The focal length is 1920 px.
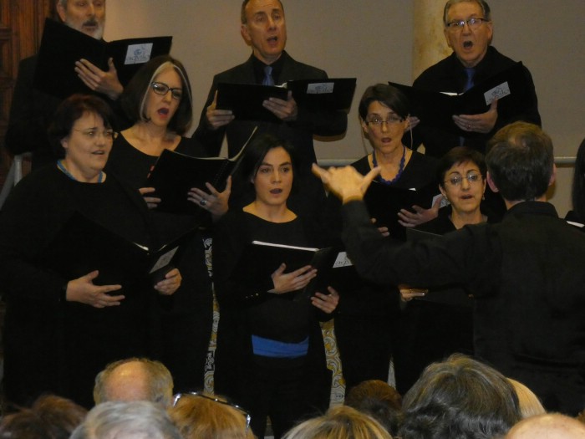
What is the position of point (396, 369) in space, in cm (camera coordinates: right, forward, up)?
(53, 987, -77)

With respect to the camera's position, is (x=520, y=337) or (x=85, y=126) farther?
(x=85, y=126)

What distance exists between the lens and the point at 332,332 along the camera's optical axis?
36.4 feet

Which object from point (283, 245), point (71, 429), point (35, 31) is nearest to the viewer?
point (71, 429)

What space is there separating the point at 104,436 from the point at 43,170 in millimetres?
5088

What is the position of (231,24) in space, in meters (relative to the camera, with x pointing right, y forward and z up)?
(-0.48, 15.13, 1.53)

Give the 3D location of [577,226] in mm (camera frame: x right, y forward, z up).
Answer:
(1102, 7426, -26)

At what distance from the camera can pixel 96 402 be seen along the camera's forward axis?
6.80 m

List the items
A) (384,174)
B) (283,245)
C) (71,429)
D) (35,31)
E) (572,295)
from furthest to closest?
(35,31), (384,174), (283,245), (572,295), (71,429)

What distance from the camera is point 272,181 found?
9719 mm

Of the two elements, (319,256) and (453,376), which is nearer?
(453,376)

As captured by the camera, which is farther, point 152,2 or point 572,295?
point 152,2

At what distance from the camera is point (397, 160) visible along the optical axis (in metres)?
10.4

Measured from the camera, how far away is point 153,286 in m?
9.01

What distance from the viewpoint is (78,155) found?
871 cm

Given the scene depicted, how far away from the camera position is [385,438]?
14.6 ft

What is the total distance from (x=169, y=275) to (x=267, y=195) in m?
0.95

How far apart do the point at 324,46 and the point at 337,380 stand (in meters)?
4.93

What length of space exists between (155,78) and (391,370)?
256 cm

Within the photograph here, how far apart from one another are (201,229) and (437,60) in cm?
356

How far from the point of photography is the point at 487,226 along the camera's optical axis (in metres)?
6.65

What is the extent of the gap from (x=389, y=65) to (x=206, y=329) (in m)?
6.56

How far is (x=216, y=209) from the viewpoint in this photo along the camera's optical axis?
9.57 meters
